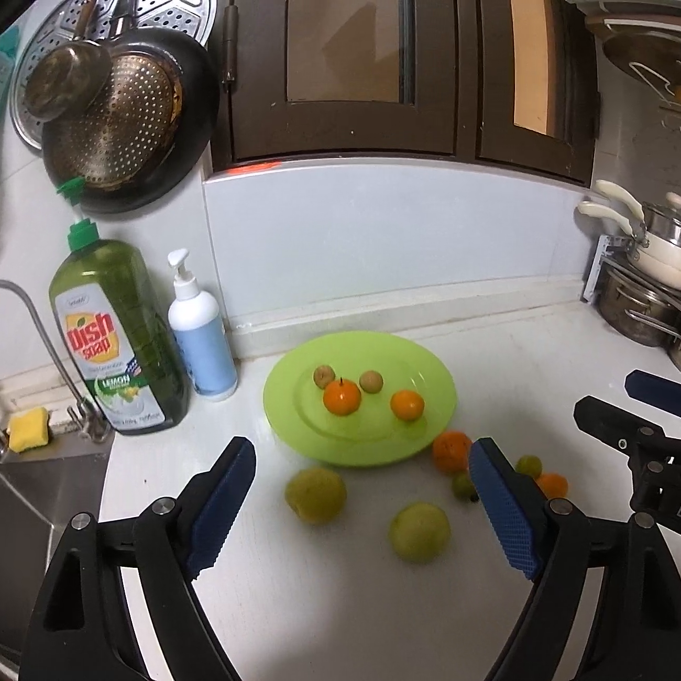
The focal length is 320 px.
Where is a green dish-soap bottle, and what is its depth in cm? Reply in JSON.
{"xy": [117, 337], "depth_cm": 24.1}
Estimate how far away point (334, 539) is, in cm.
24.1
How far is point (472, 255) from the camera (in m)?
0.48
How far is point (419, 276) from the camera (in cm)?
46.9
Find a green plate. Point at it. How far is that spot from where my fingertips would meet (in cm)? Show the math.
Where the fingertips would meet: at (361, 439), depth ≈ 13.1 cm
Green plate: at (370, 436), depth ≈ 32.6 cm
Forward = object depth − fingertip depth = 32.6 − 13.1 = 19.5 cm
Right of the fingertips ≈ 0.9 cm
Down from the fingertips ≈ 4.8 cm
Total distance = √(forward² + right² + down²) = √(19.5² + 0.9² + 4.8²) = 20.1 cm
